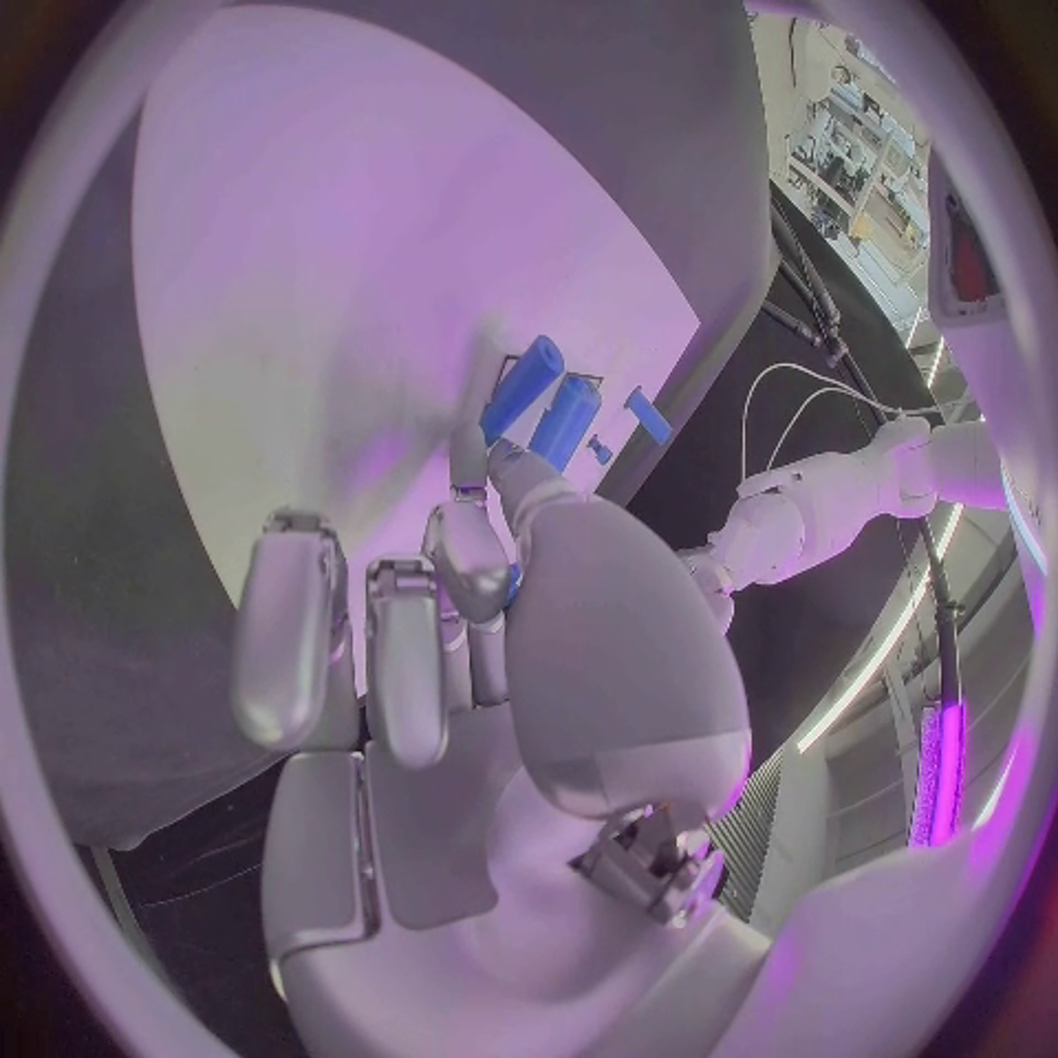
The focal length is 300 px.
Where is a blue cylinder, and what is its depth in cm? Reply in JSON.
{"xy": [578, 402], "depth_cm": 13.3}
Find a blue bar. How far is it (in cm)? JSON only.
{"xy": [651, 419], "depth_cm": 21.8}
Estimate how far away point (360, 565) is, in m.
0.140
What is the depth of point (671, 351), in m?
0.243
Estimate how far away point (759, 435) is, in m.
0.583
